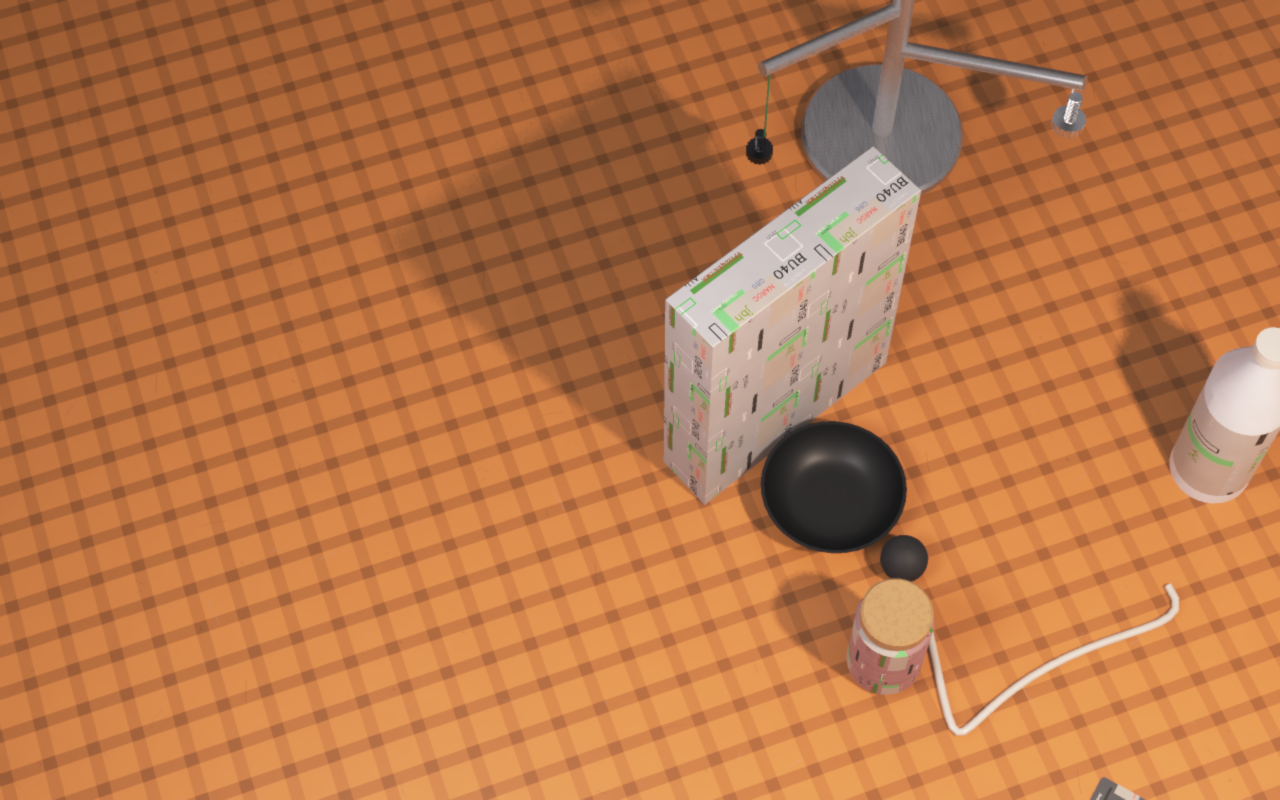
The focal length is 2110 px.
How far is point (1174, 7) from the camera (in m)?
2.040
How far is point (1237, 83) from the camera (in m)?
1.998
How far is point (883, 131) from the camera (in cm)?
194.9
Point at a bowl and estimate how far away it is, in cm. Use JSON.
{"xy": [833, 487], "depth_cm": 180.2}
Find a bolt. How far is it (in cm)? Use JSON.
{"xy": [1069, 118], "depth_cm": 181.0}
